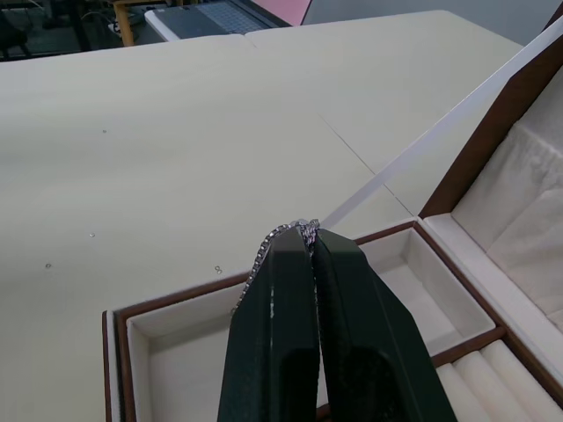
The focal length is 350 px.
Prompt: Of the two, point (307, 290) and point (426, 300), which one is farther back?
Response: point (426, 300)

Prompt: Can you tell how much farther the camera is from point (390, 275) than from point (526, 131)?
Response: 5.0 cm

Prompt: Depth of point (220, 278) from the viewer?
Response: 16.6 cm

